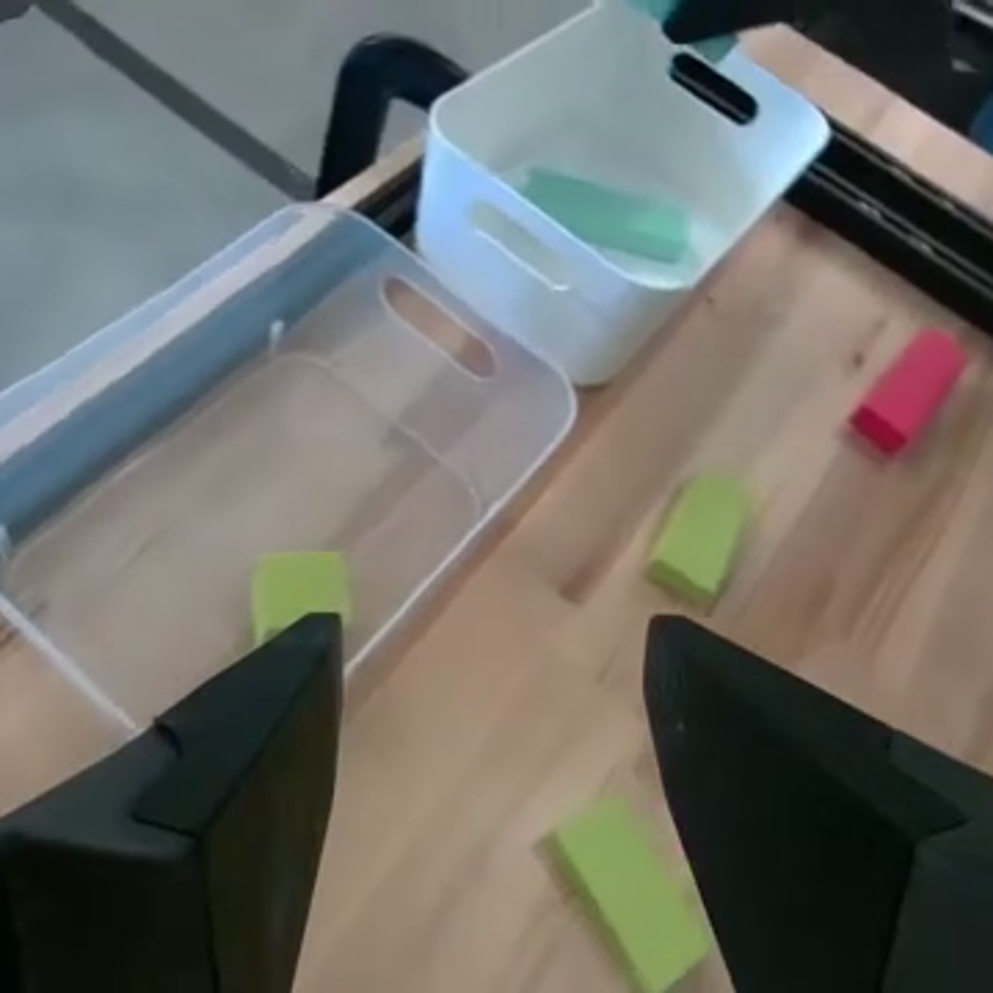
> Suppose a half-photo thumbnail must include the yellow-green block located at (657,933). Which half, left or right, should it show? Answer in JSON.
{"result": "right"}
> If an object sitting exactly at the photo's centre swapped places with the yellow-green block located at (657,933), which way would the yellow-green block located at (657,933) move, right or left? Answer in JSON.
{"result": "left"}
> If this photo were flipped left to right, which half would the small yellow-green cube located at (707,514) appear in, right or left? Answer in JSON.
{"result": "left"}
> If the camera panned left, would the red block located at (903,401)'s distance from the centre of the view grow? Answer in JSON.
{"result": "yes"}
> If something is placed just left of the small yellow-green cube located at (707,514) in the picture, is it on the side of the small yellow-green cube located at (707,514) that faces the red block located at (903,401)? Answer in JSON.
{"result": "no"}
